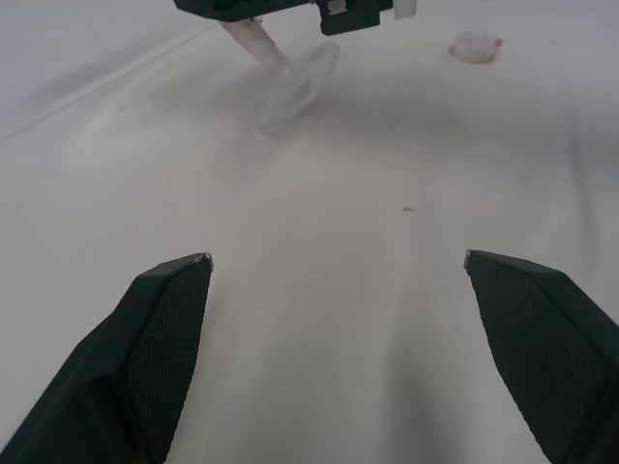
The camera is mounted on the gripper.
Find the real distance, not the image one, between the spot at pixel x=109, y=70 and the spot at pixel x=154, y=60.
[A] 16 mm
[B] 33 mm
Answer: [B] 33 mm
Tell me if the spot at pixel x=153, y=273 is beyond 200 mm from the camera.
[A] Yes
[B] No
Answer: [B] No
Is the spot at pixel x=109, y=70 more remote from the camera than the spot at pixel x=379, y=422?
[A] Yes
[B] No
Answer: [A] Yes
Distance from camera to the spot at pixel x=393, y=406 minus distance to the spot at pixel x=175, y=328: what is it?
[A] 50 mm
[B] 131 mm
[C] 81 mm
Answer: [A] 50 mm
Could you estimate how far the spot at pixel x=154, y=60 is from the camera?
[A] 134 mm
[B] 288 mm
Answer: [B] 288 mm
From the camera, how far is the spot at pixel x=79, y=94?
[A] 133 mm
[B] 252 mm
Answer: [B] 252 mm
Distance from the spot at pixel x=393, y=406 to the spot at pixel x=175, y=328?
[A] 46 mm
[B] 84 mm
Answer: [B] 84 mm
